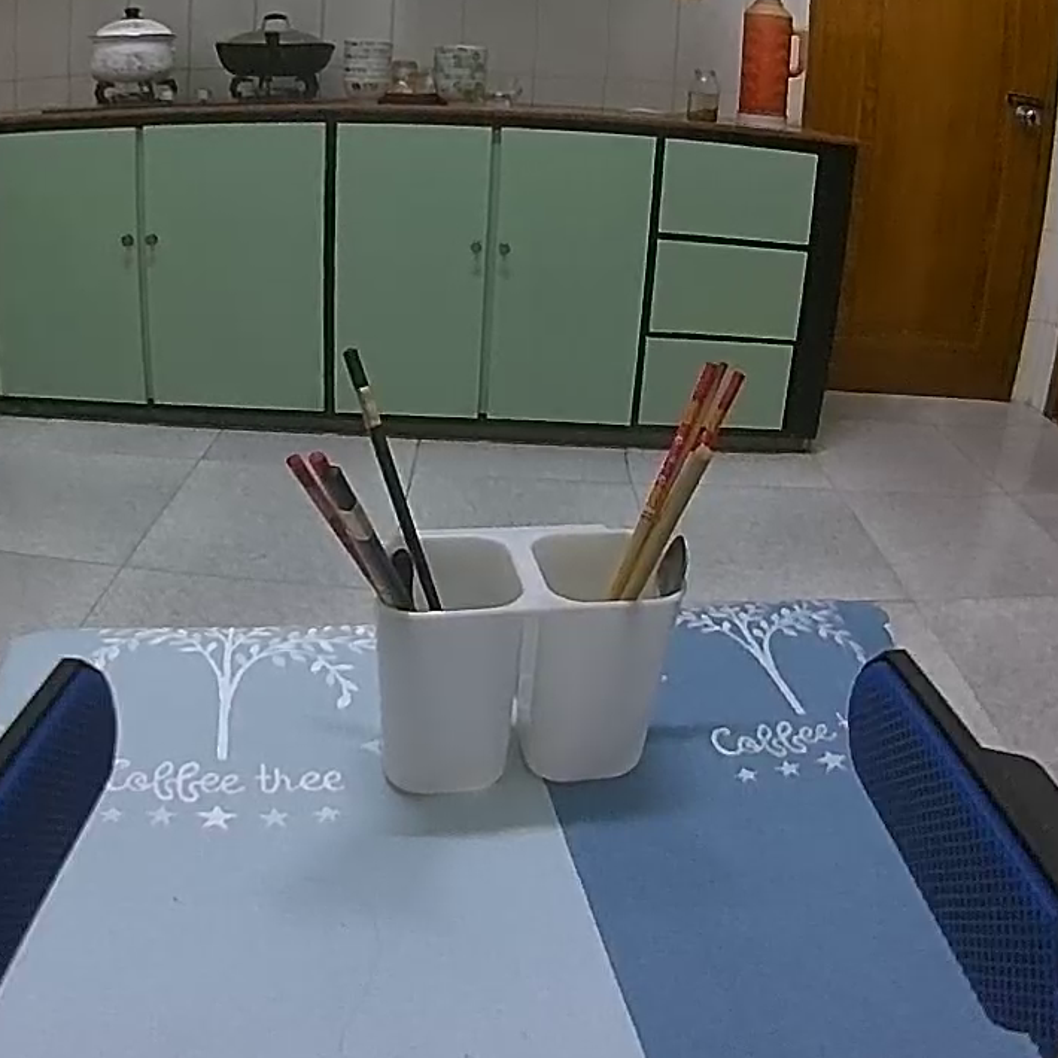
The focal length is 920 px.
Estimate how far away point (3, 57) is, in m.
2.366
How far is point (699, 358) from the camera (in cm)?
210.3
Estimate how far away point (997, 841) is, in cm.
7.4
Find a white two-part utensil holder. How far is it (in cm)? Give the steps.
Position in the image: (526, 645)
Endpoints: (377, 662), (663, 655)
Size in the image = √((663 − 377)² + (662 − 655)²) = 286 px
True size ≈ 13.9 cm
Depth = focal length × true size ÷ size in the image = 920 × 13.9 ÷ 286 = 44.7 cm
